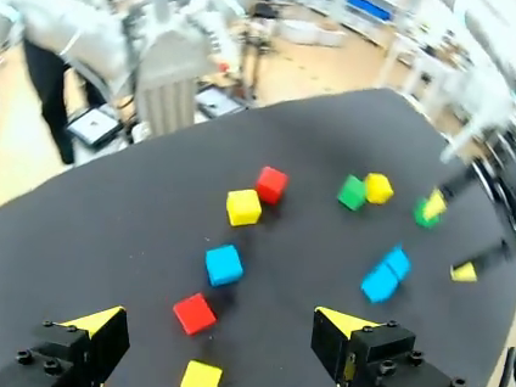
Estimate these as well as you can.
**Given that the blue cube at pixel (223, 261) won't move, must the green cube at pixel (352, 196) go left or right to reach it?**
Left.

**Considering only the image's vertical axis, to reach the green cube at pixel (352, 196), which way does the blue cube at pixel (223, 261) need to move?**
Up.

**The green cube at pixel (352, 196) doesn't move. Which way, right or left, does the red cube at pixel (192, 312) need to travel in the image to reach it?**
Right.

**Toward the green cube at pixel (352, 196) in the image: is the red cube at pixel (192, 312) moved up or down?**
Up.

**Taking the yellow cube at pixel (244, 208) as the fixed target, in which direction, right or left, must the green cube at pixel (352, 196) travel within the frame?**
Left.

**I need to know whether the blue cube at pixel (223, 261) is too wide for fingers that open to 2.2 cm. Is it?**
Yes.

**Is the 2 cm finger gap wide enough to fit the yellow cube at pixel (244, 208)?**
No.

